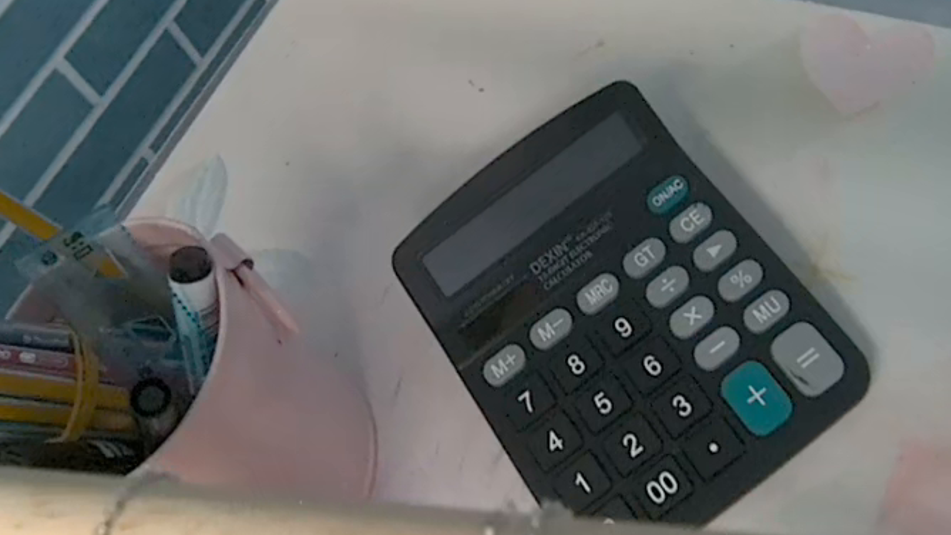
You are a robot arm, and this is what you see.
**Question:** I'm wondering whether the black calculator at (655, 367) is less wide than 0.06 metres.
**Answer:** no

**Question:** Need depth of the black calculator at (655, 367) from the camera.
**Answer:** 343 millimetres

